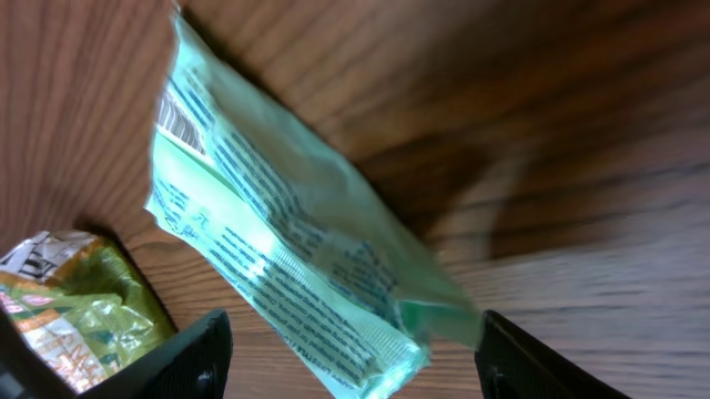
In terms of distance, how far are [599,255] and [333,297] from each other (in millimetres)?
73

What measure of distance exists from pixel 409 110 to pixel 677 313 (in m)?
0.089

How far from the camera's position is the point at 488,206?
104 mm

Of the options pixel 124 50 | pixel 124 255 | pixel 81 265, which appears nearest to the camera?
pixel 124 50

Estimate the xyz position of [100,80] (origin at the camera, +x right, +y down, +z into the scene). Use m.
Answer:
(-0.109, -0.051, 0.154)

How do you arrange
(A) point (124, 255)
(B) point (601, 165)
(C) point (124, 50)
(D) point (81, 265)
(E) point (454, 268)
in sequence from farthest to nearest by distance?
1. (A) point (124, 255)
2. (D) point (81, 265)
3. (C) point (124, 50)
4. (E) point (454, 268)
5. (B) point (601, 165)

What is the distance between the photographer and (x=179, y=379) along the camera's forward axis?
6.8 cm

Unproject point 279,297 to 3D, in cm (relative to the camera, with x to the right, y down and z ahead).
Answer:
(-2.1, 2.8, 10.2)

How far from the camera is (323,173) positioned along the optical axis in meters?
0.106

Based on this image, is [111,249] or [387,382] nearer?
[387,382]

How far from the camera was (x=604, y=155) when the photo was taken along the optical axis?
0.085 metres

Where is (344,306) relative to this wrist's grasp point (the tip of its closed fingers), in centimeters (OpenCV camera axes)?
(-0.2, -0.6, 0.1)

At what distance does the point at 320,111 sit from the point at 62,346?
0.218m

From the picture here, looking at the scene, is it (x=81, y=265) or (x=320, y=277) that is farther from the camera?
(x=81, y=265)

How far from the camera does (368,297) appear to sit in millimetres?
95

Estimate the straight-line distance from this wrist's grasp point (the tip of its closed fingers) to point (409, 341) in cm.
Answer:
1.6

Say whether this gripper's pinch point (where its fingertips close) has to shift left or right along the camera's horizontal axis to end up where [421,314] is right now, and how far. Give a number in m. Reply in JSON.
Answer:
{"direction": "right", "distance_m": 0.019}

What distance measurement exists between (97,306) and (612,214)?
24.9cm

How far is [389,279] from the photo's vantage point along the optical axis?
0.317ft

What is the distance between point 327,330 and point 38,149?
0.216m

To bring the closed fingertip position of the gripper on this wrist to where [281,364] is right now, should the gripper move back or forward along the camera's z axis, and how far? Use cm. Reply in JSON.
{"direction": "forward", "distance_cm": 10.2}

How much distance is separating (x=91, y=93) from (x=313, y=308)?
146 millimetres

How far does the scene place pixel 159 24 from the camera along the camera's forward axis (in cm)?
12.6

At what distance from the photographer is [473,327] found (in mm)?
105

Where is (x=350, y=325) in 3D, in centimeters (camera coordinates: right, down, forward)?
(0.0, 3.5, 9.7)

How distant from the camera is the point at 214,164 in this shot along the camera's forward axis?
0.103 meters

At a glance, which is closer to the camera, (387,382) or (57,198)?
(387,382)
